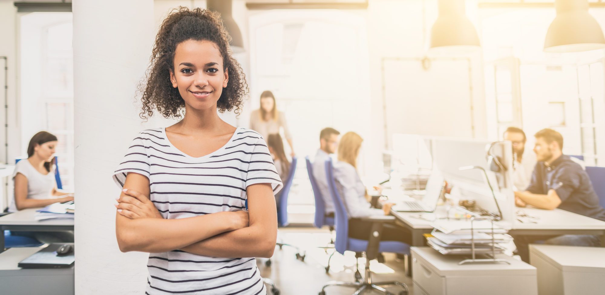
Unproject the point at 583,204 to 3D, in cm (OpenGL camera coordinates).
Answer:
(224, -46, -308)

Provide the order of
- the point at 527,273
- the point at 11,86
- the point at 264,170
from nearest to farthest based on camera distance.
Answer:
the point at 264,170 → the point at 527,273 → the point at 11,86

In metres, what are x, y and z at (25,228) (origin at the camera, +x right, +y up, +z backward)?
(-1.86, -0.54, -2.59)

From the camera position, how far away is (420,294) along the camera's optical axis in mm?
2371

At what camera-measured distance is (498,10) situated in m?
5.51

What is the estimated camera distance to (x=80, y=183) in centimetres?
161

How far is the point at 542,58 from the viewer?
17.9 feet

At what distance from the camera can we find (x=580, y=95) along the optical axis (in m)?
5.20

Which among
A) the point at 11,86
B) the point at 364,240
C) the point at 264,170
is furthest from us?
the point at 11,86

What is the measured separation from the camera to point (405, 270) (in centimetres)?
361

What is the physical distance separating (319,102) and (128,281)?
441 cm

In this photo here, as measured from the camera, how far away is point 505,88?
217 inches

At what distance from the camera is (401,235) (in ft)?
9.71

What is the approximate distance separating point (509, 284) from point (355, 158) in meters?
1.55

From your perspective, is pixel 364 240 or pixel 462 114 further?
pixel 462 114

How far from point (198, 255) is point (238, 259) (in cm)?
10

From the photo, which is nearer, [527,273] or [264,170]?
[264,170]

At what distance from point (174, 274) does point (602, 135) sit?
19.0 ft

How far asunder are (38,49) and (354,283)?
17.8 feet

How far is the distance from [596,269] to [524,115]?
3.81 m

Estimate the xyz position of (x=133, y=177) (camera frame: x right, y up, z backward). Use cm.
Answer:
(-41, -7, -93)

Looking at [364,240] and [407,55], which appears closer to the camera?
[364,240]

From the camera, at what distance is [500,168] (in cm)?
263
